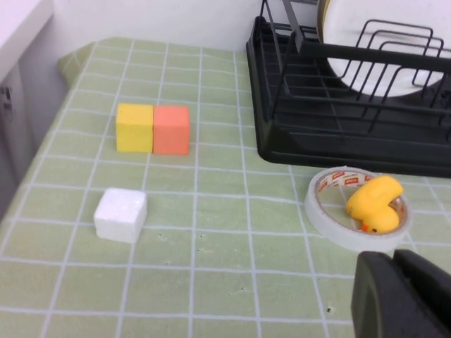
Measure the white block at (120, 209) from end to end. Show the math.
Physical span ≈ 4.4 cm
Edges: (115, 240), (124, 189)
Span in pixels = √((124 − 115)² + (240 − 189)²) = 52 px
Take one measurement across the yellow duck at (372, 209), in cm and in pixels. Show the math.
Physical span ≈ 5.1 cm
Edges: (371, 231), (376, 177)
Span in pixels = √((376 − 371)² + (231 − 177)²) = 54 px
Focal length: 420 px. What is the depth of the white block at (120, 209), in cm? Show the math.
Distance from the camera = focal length × physical span / span in pixels = 420 × 4.4 / 52 = 35.5 cm
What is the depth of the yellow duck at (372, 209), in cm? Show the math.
Distance from the camera = focal length × physical span / span in pixels = 420 × 5.1 / 54 = 39.7 cm
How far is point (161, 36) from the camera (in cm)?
66.5
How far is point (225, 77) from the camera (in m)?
0.611
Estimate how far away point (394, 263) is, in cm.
10.2
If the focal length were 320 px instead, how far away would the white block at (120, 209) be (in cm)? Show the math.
Distance from the camera = focal length × physical span / span in pixels = 320 × 4.4 / 52 = 27.1 cm
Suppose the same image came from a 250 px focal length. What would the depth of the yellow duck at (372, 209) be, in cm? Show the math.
Distance from the camera = focal length × physical span / span in pixels = 250 × 5.1 / 54 = 23.6 cm
